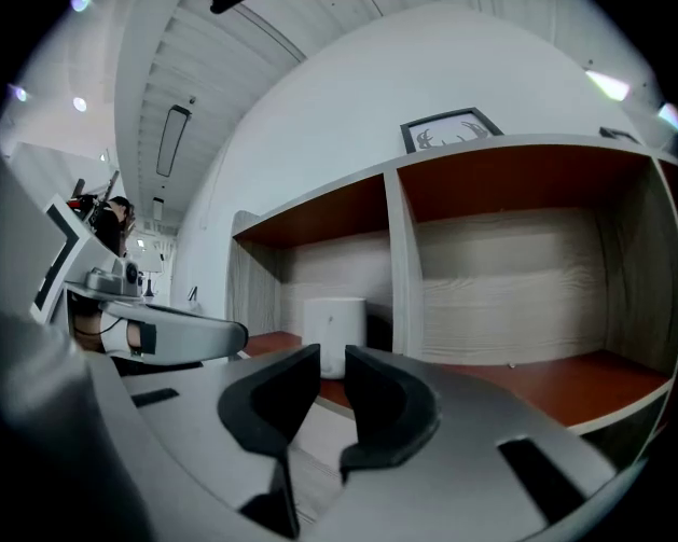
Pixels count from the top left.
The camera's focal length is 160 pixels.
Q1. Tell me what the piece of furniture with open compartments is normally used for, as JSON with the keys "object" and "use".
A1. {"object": "shelving unit", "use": "storing and displaying items"}

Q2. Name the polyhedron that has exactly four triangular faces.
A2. A polyhedron with exactly four triangular faces is a tetrahedron.

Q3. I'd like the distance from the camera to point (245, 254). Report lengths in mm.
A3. 312

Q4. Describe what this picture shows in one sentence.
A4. A wide-angle view past a gripper's black fingers shows a white object in a wood-grain shelving unit with reddish-brown surfaces, with a framed antler picture on top and a white wall behind.

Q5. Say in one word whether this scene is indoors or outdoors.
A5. Indoors

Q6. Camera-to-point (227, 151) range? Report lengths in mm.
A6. 1105

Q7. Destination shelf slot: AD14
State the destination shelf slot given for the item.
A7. The destination shelf slot is AD14.

